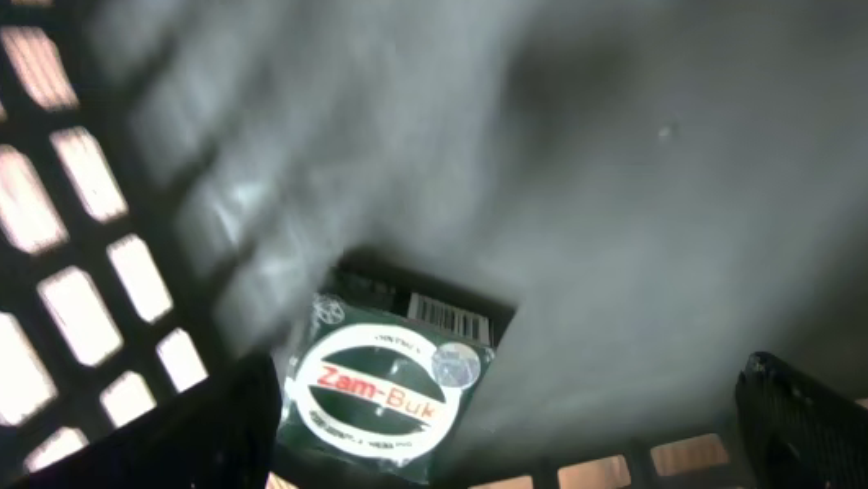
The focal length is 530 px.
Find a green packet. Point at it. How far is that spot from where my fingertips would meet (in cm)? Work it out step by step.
Where the fingertips would meet: at (497, 383), depth ≈ 9.5 cm
Green packet: at (386, 373), depth ≈ 17.9 cm
Ahead = object depth − fingertip depth = 17.9 − 9.5 = 8.4 cm
Right of the fingertips ≈ -3.8 cm
Down from the fingertips ≈ 2.7 cm
Total distance = √(ahead² + right² + down²) = √(8.4² + (-3.8)² + 2.7²) = 9.6 cm
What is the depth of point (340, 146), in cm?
18.1
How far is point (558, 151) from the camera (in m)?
0.182
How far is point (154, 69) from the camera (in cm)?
17.0
